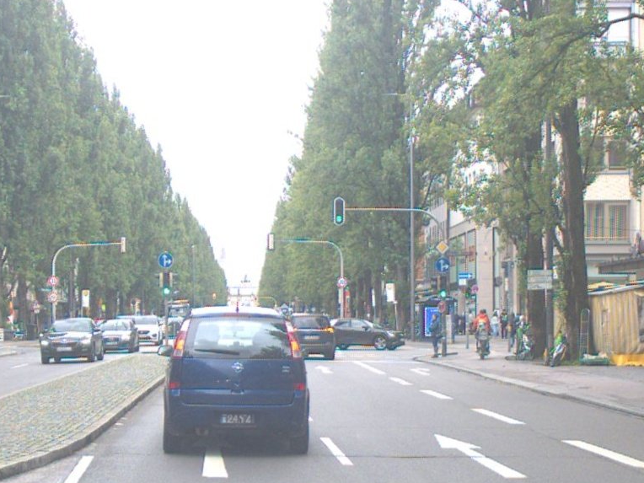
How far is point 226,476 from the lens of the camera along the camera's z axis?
13223mm

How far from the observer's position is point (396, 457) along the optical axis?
15.3 m

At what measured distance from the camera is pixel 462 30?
51.6 meters

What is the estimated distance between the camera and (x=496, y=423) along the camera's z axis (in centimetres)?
1997

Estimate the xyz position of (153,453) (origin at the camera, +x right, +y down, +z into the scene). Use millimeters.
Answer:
(-1904, 2299, 15286)

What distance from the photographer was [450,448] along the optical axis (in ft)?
52.1

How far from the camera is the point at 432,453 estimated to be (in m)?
15.5

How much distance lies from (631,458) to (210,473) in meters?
4.87

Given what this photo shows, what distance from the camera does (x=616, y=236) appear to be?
80.8 m

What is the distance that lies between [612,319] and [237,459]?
2833 cm

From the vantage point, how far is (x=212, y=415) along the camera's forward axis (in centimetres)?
1457

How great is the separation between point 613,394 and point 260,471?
1463cm

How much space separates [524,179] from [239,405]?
36000mm

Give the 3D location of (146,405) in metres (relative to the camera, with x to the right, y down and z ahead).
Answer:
(-2.99, 2.66, 22.94)

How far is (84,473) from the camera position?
43.8ft

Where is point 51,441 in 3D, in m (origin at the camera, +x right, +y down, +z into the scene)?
(-3.05, 2.15, 15.18)
